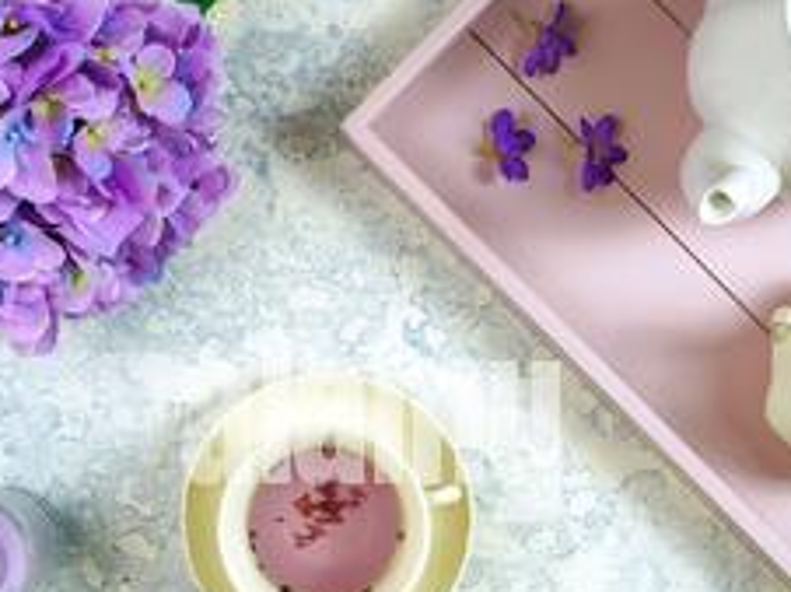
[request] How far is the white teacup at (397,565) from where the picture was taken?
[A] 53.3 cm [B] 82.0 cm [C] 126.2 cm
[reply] C
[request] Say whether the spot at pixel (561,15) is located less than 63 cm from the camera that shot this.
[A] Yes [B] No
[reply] B
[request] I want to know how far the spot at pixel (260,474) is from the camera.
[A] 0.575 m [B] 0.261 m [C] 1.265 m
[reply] C
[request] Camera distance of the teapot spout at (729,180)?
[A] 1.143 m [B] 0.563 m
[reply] A
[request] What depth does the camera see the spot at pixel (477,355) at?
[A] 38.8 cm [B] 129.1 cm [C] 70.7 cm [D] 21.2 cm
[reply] B
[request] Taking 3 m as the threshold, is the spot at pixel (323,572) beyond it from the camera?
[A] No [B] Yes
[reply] A
